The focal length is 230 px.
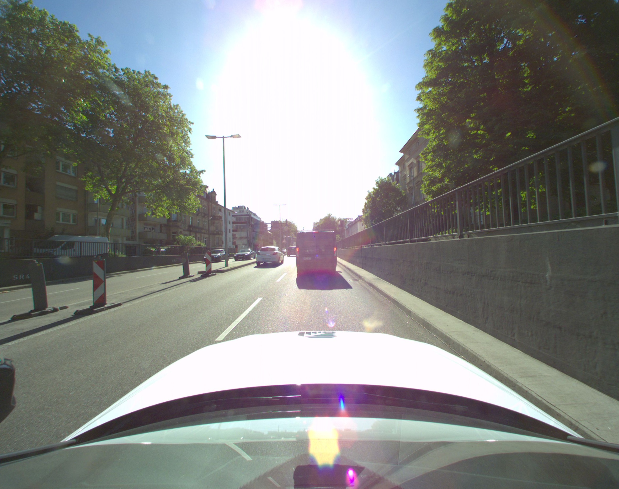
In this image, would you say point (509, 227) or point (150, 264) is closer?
point (509, 227)

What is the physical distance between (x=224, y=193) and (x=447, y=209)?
13721 millimetres

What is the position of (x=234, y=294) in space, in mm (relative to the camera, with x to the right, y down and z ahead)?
(-2490, 1581, 7258)

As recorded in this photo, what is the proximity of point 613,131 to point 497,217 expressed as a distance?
158cm

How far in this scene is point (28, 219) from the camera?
23142 millimetres

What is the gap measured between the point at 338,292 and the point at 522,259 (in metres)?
4.95

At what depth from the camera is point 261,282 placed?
30.8 feet

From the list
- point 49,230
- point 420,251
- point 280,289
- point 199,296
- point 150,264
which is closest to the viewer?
point 420,251

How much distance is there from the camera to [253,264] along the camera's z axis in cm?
1863

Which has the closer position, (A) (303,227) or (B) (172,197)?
(A) (303,227)

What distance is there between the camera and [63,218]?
84.8 ft

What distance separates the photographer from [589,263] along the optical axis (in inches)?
83.0

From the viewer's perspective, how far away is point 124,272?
1649cm

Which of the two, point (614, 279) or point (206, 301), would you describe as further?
point (206, 301)

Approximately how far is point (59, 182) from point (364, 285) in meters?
34.8

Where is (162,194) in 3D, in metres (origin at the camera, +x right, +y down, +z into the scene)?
(-18.57, -5.97, 28.46)

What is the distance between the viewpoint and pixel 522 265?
9.24ft

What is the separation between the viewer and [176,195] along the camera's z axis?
26.6 m

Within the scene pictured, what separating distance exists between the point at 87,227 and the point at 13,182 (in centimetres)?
718

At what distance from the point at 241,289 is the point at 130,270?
49.6 ft

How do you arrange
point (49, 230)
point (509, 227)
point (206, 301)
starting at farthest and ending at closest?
point (49, 230) > point (206, 301) > point (509, 227)

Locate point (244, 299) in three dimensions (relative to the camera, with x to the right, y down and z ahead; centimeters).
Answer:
(-196, 156, 657)

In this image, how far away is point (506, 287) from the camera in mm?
3042
